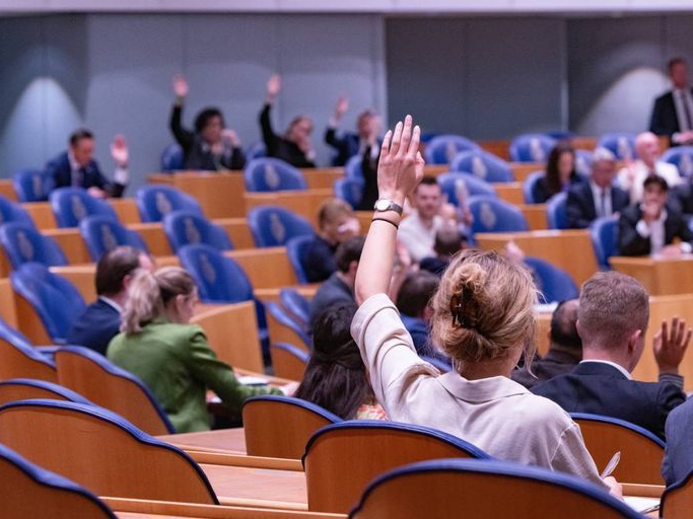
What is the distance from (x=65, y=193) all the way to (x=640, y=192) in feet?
14.2

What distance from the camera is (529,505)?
2.23m

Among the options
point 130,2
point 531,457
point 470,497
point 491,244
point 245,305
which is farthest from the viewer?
point 130,2

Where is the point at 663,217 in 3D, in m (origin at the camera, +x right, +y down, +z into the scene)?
(2.02, -0.27, 11.25)

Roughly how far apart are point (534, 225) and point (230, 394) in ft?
25.1

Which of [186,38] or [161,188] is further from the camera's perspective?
[186,38]

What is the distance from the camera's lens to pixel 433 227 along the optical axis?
10.9m

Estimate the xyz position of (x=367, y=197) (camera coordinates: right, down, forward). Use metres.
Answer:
(0.17, -0.50, 14.22)

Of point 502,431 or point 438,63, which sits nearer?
point 502,431

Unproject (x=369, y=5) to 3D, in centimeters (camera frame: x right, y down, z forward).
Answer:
(26, -283, 1965)

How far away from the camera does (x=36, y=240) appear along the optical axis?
11.2 m

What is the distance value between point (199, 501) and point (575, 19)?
77.9 ft

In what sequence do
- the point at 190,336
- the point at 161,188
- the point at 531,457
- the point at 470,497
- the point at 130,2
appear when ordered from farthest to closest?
the point at 130,2, the point at 161,188, the point at 190,336, the point at 531,457, the point at 470,497

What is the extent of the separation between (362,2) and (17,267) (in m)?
9.65

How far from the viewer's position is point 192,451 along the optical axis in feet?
13.9

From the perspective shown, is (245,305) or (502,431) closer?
(502,431)

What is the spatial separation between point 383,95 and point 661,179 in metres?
9.49

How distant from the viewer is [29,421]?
3493mm

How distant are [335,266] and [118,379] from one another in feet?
15.5

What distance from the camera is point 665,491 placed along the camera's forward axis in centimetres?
311

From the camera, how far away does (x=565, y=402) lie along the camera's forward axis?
462cm

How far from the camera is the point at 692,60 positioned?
25.6 m

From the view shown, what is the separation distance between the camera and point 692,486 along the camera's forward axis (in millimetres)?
3072
